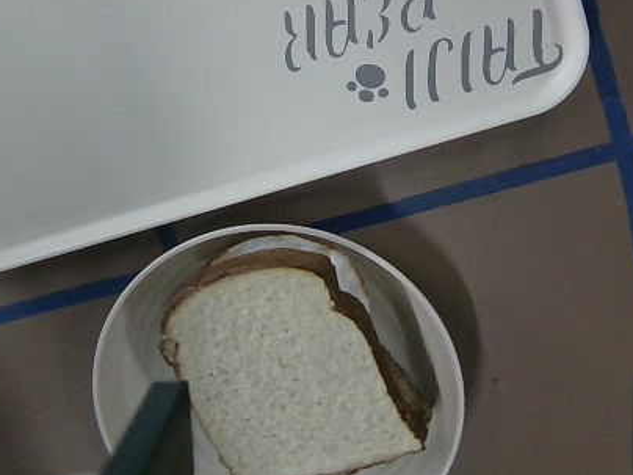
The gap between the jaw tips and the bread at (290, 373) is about 23cm.
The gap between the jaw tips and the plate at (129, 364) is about 29cm.
